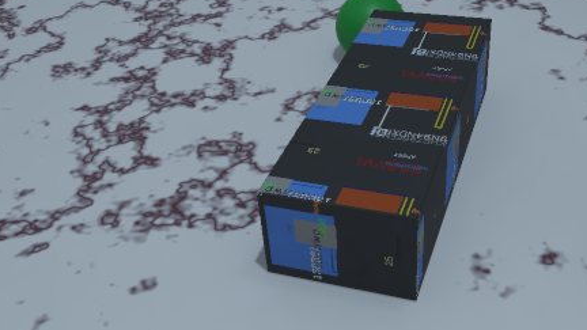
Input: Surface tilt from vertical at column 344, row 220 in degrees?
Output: 0
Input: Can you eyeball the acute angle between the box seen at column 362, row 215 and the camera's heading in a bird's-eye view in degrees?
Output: 24
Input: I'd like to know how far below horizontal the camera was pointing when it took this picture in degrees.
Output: 35
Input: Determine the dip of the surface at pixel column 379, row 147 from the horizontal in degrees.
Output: 0
